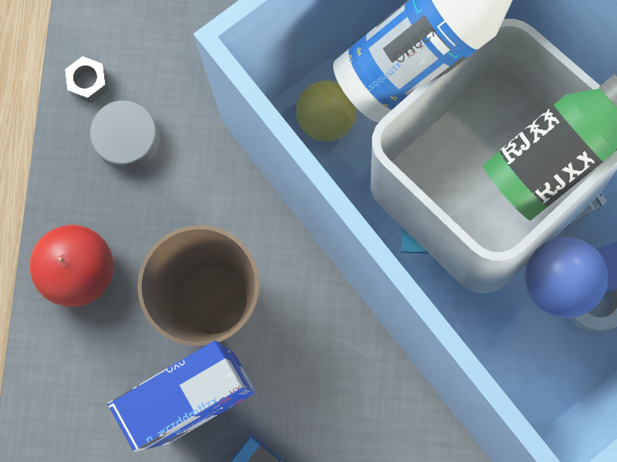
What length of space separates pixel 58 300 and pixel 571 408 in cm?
42.4

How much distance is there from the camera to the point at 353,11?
2.765 ft

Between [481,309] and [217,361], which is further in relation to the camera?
[481,309]

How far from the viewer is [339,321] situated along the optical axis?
0.877 metres

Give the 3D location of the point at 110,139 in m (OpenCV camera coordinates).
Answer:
(-0.166, -0.077, 0.879)

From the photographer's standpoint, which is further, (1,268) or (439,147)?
(1,268)

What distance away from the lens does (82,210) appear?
89.4cm

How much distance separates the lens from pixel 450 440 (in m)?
0.860

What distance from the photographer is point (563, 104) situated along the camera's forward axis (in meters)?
0.699

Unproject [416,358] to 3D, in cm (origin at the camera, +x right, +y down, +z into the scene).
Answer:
(8.5, 10.0, 82.6)

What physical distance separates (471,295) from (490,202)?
0.382 ft

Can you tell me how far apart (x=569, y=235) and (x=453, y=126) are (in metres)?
0.157

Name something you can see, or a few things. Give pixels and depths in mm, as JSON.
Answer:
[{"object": "ball", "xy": [325, 111], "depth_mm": 853}, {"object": "cup", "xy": [198, 285], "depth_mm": 879}]

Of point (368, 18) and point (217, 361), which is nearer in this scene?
point (217, 361)

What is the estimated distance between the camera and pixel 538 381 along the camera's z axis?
34.02 inches

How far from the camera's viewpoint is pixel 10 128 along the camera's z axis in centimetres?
165.6

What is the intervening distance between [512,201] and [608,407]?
6.76 inches

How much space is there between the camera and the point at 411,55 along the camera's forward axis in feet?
2.335
